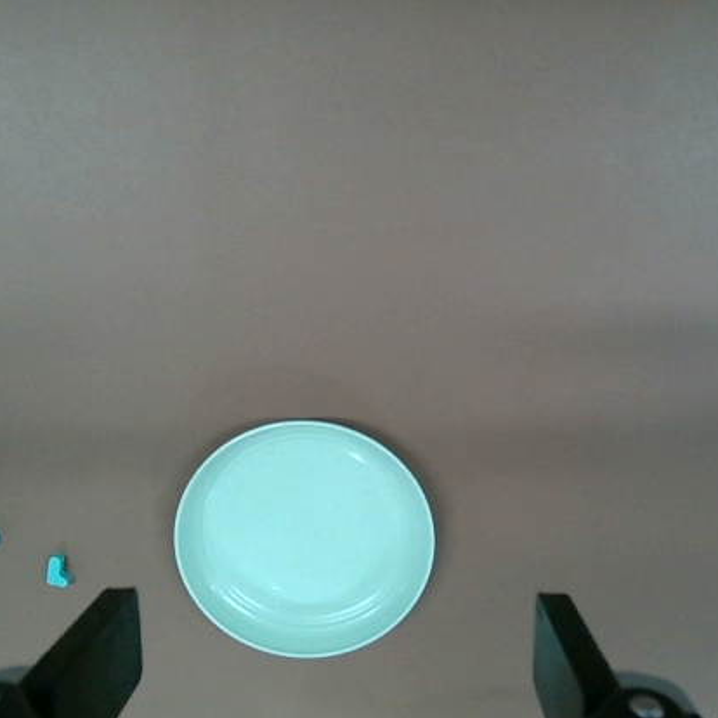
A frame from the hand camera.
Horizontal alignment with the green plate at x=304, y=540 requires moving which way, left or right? Looks like left.
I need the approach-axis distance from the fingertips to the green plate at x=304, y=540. 14 in or so.
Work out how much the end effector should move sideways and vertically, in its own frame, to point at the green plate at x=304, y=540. It's 2 in to the left and 5 in down.
